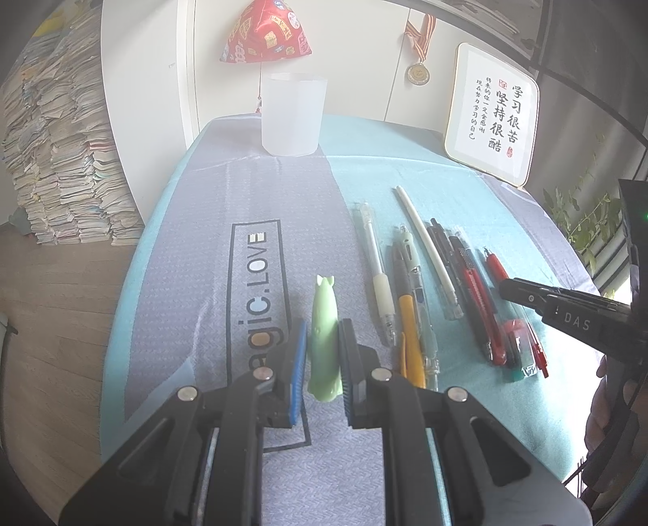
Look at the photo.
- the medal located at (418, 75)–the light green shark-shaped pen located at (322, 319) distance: 69.0 cm.
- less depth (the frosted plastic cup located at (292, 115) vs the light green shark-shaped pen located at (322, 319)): The light green shark-shaped pen.
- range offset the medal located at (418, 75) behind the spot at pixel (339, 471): 39.3 cm.
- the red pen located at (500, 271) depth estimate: 18.7 cm.
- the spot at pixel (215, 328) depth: 13.3 cm.
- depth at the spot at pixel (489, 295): 16.8 cm.
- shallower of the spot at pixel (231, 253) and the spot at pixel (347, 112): The spot at pixel (231, 253).
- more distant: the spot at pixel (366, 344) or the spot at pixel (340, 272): The spot at pixel (340, 272).
